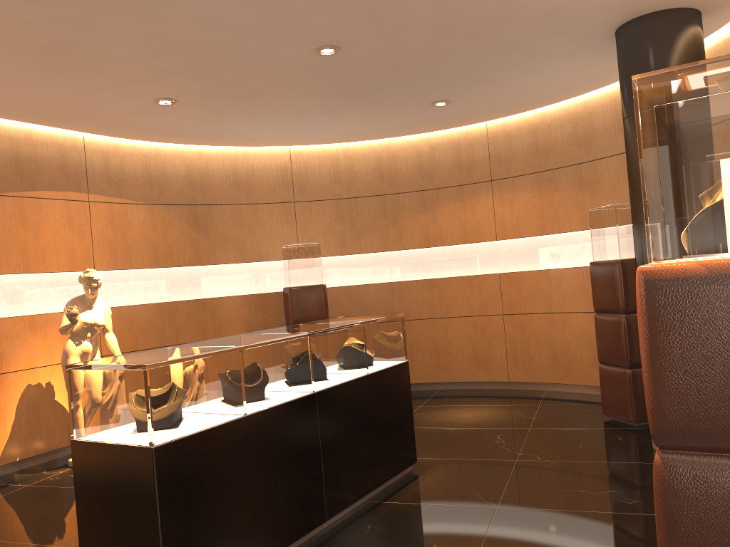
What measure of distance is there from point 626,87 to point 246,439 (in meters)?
3.85

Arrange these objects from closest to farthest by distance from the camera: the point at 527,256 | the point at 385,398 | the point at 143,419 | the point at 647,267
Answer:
the point at 647,267
the point at 143,419
the point at 385,398
the point at 527,256

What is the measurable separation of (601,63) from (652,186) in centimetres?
469

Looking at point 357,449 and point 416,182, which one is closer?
point 357,449

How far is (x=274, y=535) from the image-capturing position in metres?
3.47

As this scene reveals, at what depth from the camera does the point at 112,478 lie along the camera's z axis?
2.98m

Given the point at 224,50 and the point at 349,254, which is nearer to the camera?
the point at 224,50

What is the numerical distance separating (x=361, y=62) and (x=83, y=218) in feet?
11.4

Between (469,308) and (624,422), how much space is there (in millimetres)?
2617

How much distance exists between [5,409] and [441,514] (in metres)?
4.24

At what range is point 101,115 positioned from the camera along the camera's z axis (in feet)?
20.0

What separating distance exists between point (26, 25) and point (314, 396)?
297cm

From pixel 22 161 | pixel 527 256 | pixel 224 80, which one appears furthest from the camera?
pixel 527 256

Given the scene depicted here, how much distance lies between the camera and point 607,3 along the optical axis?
444cm

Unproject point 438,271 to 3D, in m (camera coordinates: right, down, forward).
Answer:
(0.95, -0.02, 8.16)

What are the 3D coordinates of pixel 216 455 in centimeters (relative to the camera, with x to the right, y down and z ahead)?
(-74, 91, 315)

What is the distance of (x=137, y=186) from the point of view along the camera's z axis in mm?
7243

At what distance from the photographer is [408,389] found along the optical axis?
16.2 ft

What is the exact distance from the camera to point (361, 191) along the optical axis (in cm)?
832

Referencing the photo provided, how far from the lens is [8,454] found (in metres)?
5.83

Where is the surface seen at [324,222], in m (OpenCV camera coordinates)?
(-0.53, -0.67, 8.30)

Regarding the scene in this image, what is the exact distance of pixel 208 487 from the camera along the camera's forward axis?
3091 millimetres

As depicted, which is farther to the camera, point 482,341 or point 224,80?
point 482,341
